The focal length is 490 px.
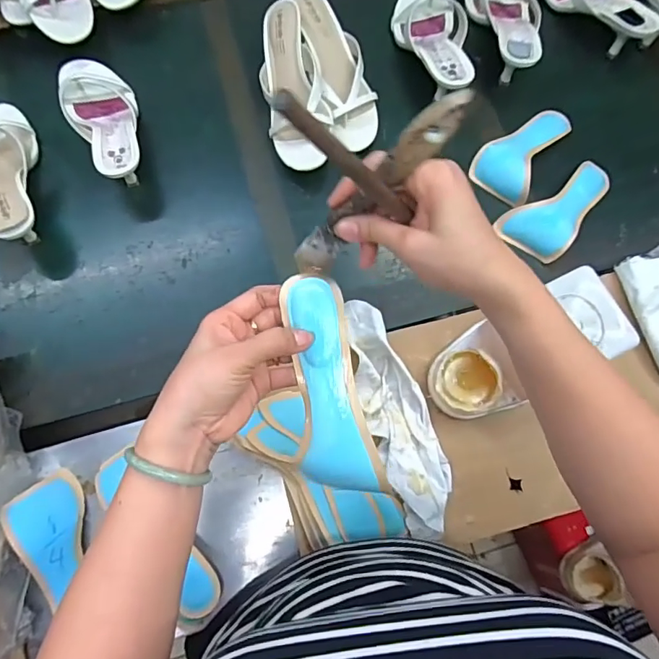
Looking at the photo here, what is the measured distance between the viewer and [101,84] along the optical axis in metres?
0.710

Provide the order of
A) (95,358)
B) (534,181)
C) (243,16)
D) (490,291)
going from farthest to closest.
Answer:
1. (243,16)
2. (534,181)
3. (95,358)
4. (490,291)

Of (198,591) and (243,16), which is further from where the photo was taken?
(243,16)

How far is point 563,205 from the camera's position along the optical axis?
0.642 metres

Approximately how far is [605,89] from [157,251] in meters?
0.727

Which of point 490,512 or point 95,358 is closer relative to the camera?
point 490,512

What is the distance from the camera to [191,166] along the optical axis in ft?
2.254

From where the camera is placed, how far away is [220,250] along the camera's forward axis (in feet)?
2.128

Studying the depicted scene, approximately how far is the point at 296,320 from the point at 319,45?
515 millimetres

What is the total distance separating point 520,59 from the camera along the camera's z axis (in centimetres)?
68.2

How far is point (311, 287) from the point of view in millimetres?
362

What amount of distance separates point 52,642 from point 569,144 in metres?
0.795

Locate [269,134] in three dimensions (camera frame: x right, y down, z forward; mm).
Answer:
(-84, -277, 696)

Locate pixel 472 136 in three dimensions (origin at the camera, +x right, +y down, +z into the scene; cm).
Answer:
(20.8, -27.9, 71.2)

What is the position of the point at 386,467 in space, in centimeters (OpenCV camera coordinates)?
(6.2, 15.0, 53.5)

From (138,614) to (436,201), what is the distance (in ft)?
1.034

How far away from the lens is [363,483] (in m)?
0.360

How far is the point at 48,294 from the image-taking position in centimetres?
62.4

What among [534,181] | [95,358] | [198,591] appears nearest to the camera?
[198,591]

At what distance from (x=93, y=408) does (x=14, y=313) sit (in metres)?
0.170

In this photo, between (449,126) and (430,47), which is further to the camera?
(430,47)

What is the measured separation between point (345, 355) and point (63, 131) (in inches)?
23.38

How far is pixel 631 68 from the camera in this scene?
2.553ft
